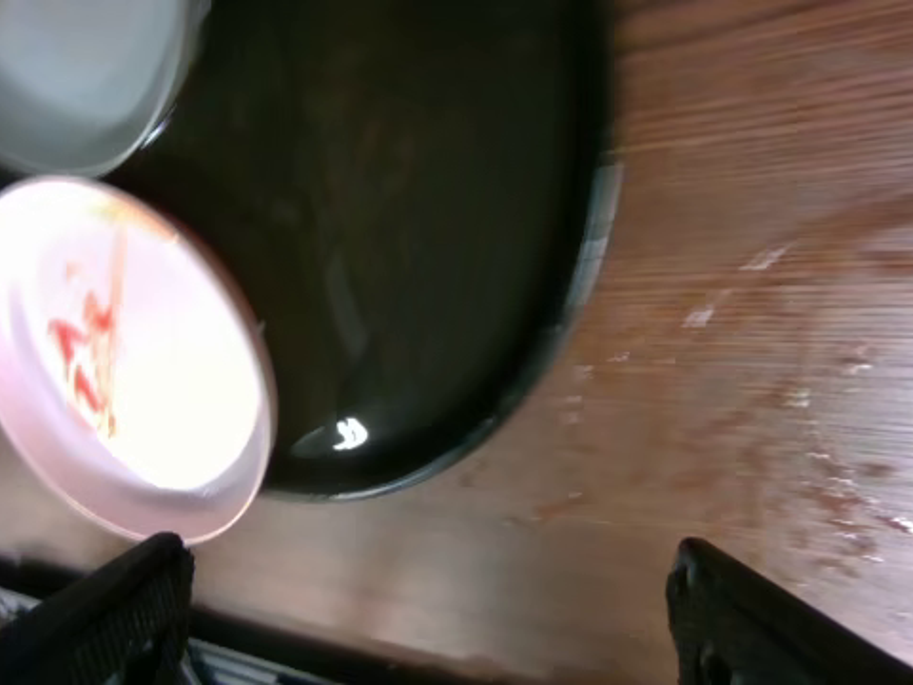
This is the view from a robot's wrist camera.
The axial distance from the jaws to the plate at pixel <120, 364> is 8.8 in.
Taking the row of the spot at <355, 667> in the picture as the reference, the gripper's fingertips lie above it.
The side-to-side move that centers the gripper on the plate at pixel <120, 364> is 6.6 in to the left.
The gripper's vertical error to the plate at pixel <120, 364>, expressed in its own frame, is 3.1 in down.
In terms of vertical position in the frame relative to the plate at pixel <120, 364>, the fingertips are further down.
